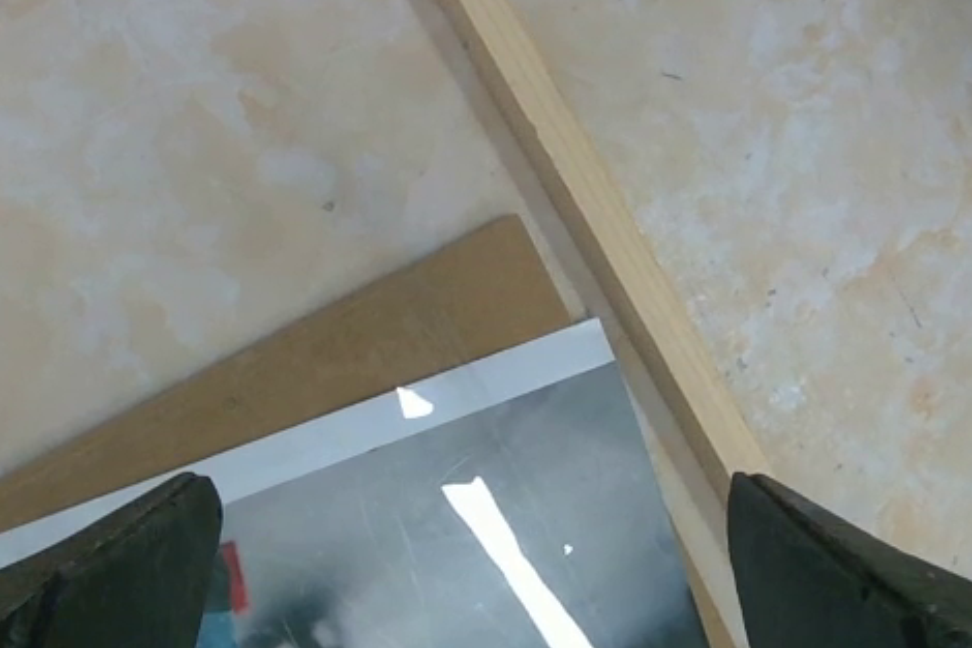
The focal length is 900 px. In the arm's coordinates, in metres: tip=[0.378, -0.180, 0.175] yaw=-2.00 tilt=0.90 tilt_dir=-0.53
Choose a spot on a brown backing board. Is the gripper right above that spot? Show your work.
Brown backing board: pixel (470, 303)
Going straight down, the gripper lands at: (410, 439)
Offset right in the picture ~ 0.020 m
Offset up in the picture ~ 0.045 m
Picture right, in the arm's axes = (cos(yaw), sin(yaw)) = (cos(-2.00), sin(-2.00)) = (-0.416, -0.909)
Picture up, in the arm's axes = (-sin(yaw), cos(yaw)) = (0.909, -0.416)
Move = offset right * picture right + offset up * picture up = 0.020 * (-0.416, -0.909) + 0.045 * (0.909, -0.416) = (0.033, -0.037) m
Goal = tip + move = (0.378, -0.180) + (0.033, -0.037) = (0.411, -0.217) m
Distance to move = sqrt(0.033**2 + (-0.037)**2) = 0.050 m
Lined up (within 0.02 m)? 0.050 >= 0.02, so no
